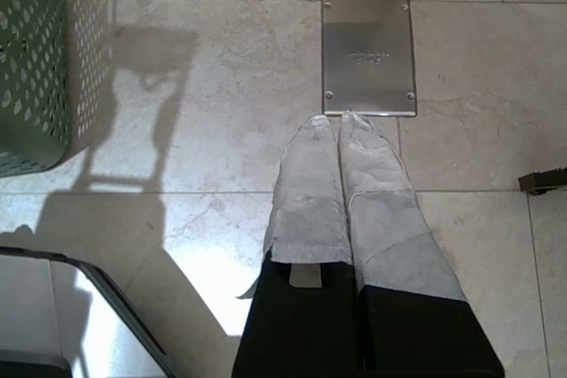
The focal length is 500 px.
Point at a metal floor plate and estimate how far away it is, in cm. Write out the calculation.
Position in the image: (369, 53)
Endpoints: (322, 54), (413, 54)
Size in pixels = 413 - 322 = 91 px
Physical size ≈ 14.6 cm
Depth = focal length × physical size / size in pixels = 500 × 14.6 / 91 = 80.2 cm
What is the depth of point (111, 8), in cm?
81.8
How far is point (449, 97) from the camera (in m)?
0.77
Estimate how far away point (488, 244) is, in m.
0.72
